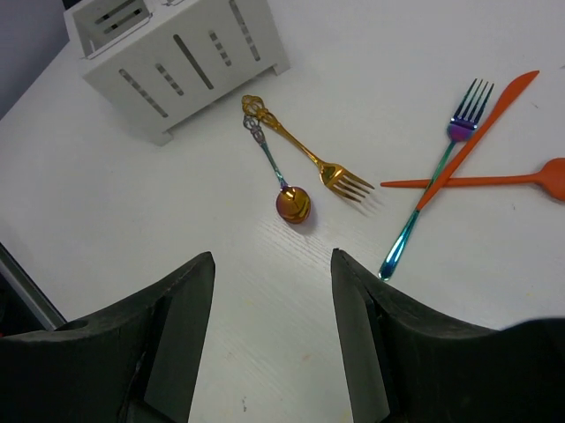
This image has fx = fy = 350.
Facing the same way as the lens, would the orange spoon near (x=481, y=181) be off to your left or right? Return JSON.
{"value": "right"}
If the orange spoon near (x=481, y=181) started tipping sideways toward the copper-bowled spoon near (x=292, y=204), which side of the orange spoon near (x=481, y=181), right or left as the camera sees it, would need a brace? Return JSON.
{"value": "left"}
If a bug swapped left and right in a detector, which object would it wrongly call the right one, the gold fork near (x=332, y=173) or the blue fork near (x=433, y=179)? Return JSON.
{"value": "the gold fork"}
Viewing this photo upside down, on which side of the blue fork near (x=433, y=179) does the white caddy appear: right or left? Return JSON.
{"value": "right"}
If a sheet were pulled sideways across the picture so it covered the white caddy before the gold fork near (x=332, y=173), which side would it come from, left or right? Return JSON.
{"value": "left"}
